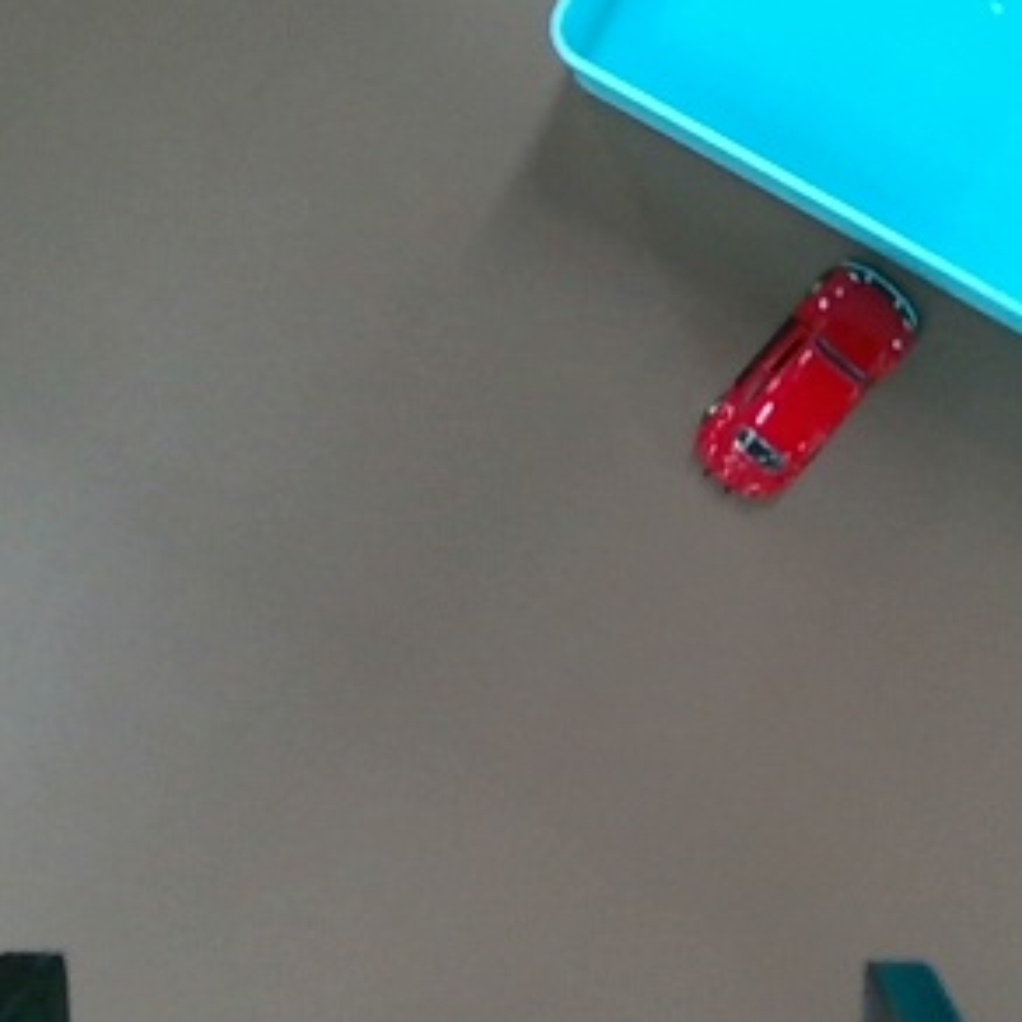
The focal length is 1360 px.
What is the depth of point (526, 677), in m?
0.563
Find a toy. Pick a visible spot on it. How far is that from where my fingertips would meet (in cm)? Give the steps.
Where the fingertips would meet: at (480, 992), depth ≈ 16.4 cm
Toy: at (803, 386), depth ≈ 53.9 cm
Forward = object depth - fingertip depth = 53.9 - 16.4 = 37.5 cm
Right of the fingertips ≈ 10.4 cm
Down from the fingertips ≈ -10.4 cm
Distance = sqrt(forward^2 + right^2 + down^2) = sqrt(37.5^2 + 10.4^2 + (-10.4)^2) = 40.3 cm
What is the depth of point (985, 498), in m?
0.556
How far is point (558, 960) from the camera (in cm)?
57.6
